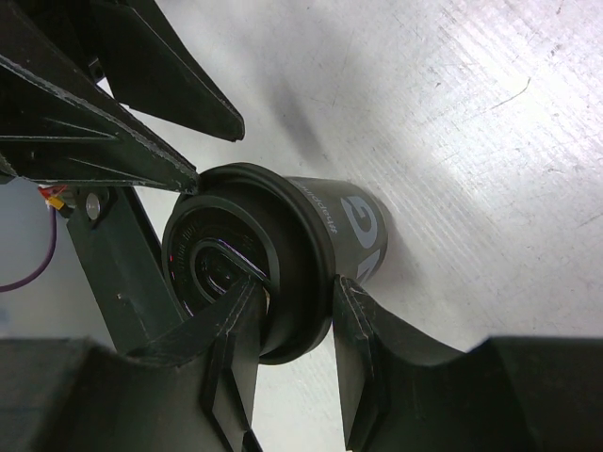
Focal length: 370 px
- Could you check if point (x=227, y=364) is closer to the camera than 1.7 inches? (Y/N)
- N.
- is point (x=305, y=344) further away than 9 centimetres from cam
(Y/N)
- Y.
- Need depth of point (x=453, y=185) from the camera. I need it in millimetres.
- That's 200 millimetres.
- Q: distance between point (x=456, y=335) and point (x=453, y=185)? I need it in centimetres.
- 8.3 centimetres
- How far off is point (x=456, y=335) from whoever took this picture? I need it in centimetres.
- Looks like 20.4 centimetres.
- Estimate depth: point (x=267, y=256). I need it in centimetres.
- Roughly 13.8 centimetres from the viewpoint.
